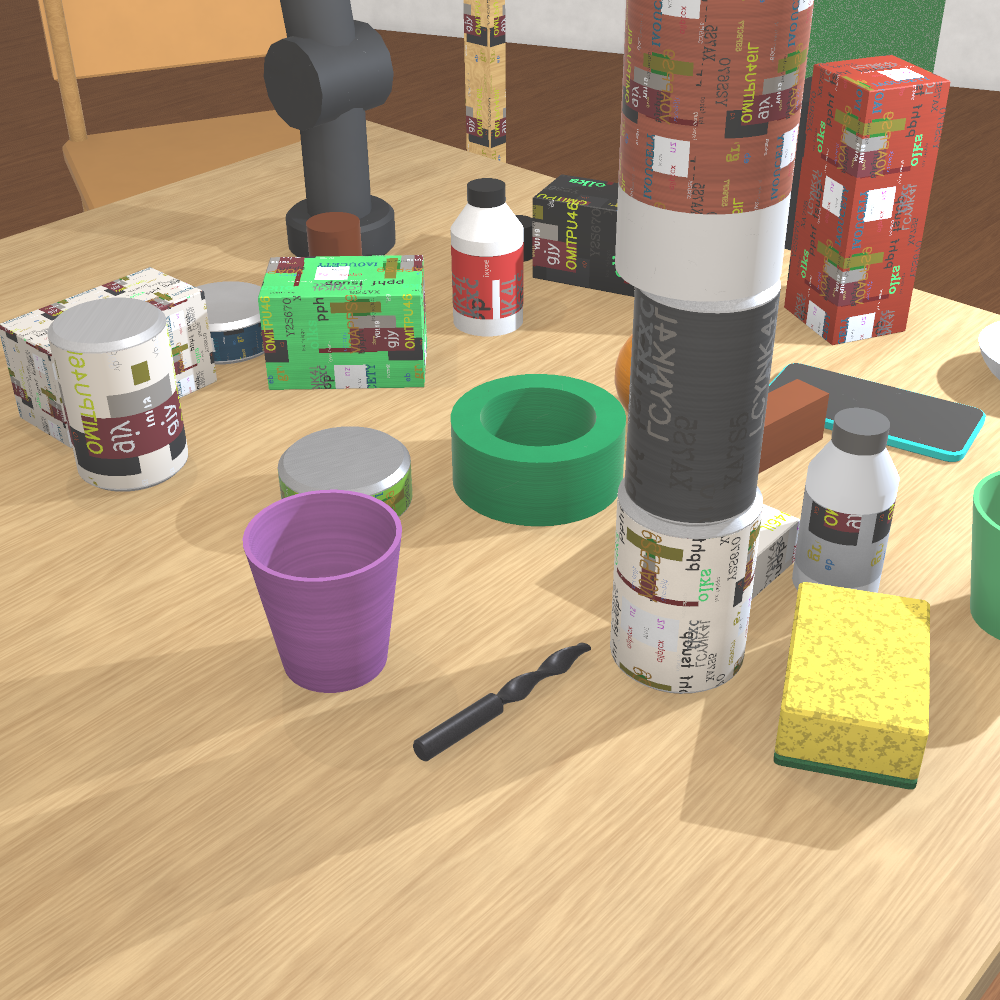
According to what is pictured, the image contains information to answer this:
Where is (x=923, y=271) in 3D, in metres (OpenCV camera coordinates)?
(0.898, -0.485, 2.793)

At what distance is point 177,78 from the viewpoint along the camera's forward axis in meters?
4.008

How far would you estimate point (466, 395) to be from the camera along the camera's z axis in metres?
0.881

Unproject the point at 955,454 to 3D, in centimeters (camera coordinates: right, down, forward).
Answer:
(30.9, -3.1, 89.2)

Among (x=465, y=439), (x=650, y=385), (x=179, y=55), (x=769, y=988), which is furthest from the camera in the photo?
(x=179, y=55)

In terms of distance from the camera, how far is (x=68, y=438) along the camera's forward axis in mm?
916

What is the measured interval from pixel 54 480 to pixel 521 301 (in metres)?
0.391

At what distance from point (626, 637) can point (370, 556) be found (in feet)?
0.483

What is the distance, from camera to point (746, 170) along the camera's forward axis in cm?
54.4

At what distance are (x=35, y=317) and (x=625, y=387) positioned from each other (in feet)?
1.363

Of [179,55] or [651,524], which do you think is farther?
[179,55]

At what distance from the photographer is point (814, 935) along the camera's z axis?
0.577 meters

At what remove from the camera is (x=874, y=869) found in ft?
1.992

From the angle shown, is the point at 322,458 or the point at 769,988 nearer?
the point at 769,988

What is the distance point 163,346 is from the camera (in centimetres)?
84.3

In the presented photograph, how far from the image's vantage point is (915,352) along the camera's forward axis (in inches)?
40.54

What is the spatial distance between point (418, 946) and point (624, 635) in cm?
20.4
